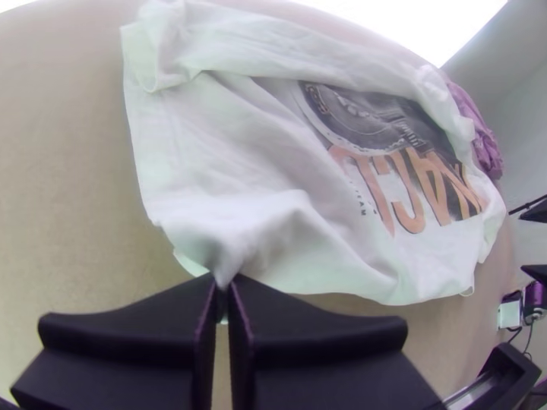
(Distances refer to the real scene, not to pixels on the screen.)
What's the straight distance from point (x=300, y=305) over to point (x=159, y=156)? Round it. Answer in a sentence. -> From point (x=300, y=305) to point (x=159, y=156) it is 15 centimetres.
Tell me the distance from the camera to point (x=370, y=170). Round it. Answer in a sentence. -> In camera coordinates, point (x=370, y=170) has a depth of 25 centimetres.
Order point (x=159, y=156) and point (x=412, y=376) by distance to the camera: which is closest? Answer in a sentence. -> Of point (x=159, y=156) and point (x=412, y=376), the shallower in depth is point (x=412, y=376).
